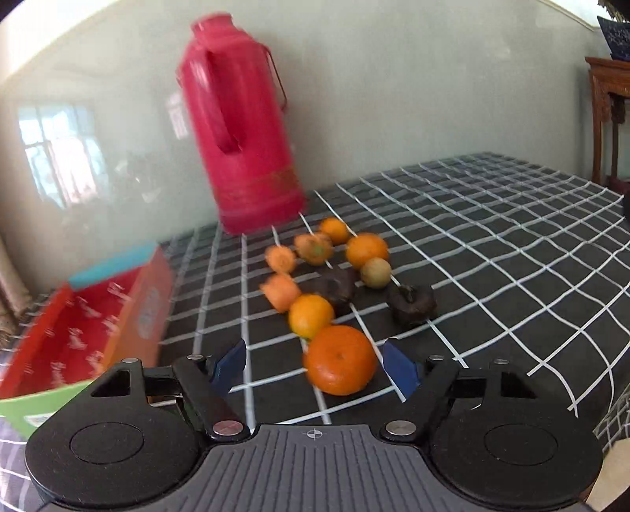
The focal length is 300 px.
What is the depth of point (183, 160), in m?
0.493
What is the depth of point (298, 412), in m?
0.167
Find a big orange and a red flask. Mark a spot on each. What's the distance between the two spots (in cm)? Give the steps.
Big orange: pixel (340, 360), depth ~ 16.0 cm
Red flask: pixel (224, 73), depth ~ 31.5 cm
Difference in the image plane ~ 34.2 cm
Depth difference = 31.5 - 16.0 = 15.5 cm
Total distance = sqrt(difference in the image plane**2 + depth difference**2) = sqrt(34.2**2 + 15.5**2) = 37.5 cm
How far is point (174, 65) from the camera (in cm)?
40.3
